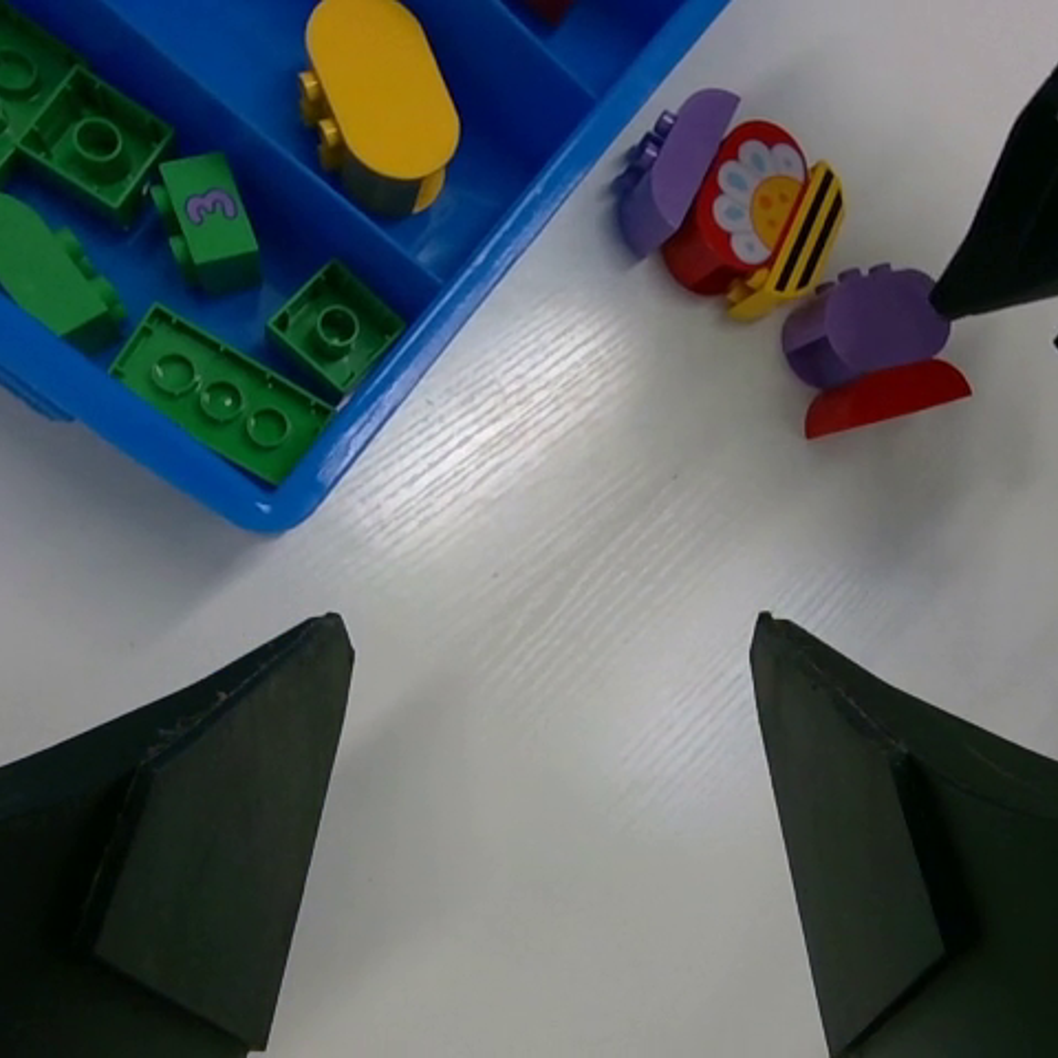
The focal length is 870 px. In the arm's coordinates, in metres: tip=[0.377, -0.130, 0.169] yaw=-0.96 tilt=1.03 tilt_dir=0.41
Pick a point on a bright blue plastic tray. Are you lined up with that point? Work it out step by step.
Bright blue plastic tray: pixel (294, 497)
Going straight down, the gripper lands at: (420, 638)
Gap right in the picture ≈ -0.043 m
Gap up in the picture ≈ 0.035 m
Picture right, in the arm's axes = (cos(yaw), sin(yaw)) = (cos(-0.96), sin(-0.96)) = (0.574, -0.819)
Picture up, in the arm's axes = (-sin(yaw), cos(yaw)) = (0.819, 0.574)
Move = gap right · picture right + gap up · picture up = -0.043 · (0.574, -0.819) + 0.035 · (0.819, 0.574) = (0.004, 0.055) m
Goal = tip + move = (0.377, -0.130) + (0.004, 0.055) = (0.381, -0.075) m
Length of the move = √(0.004² + 0.055²) = 0.055 m
Lined up (within 0.02 m)? 0.055 ≥ 0.02, so no
